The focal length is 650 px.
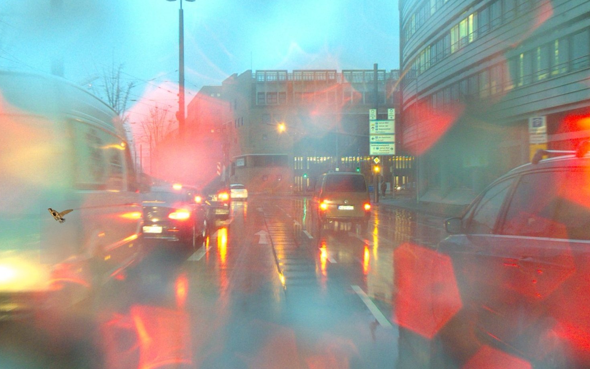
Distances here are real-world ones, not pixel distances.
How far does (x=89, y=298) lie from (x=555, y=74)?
69.2 feet

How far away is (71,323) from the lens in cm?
598

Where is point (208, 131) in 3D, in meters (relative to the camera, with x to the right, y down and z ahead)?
(-3.94, -2.30, 29.32)

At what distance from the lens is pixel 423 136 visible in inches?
1260

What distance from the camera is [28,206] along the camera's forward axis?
5.87m

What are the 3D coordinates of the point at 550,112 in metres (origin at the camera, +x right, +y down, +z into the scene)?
(9.24, -2.49, 23.41)

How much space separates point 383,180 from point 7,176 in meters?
51.5

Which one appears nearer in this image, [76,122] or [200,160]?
[76,122]

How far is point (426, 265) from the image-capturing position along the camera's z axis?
3206 cm

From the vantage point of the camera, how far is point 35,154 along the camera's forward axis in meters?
5.92

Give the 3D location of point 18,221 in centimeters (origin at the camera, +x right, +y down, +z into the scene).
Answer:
(-251, 32, 583)

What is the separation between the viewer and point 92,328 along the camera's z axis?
5874 millimetres

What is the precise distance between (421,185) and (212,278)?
1117cm

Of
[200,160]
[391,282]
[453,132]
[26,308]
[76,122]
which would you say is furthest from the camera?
[391,282]

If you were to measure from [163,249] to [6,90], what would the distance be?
8322 mm

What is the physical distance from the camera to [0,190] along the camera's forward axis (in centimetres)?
582

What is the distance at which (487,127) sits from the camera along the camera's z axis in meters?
31.6

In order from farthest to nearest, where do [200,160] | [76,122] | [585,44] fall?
[200,160], [585,44], [76,122]

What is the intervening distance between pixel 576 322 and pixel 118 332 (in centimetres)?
387

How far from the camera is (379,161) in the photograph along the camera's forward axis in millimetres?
56262

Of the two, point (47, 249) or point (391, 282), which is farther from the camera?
point (391, 282)

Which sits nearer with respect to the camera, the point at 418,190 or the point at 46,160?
the point at 46,160

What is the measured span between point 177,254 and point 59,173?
8167mm
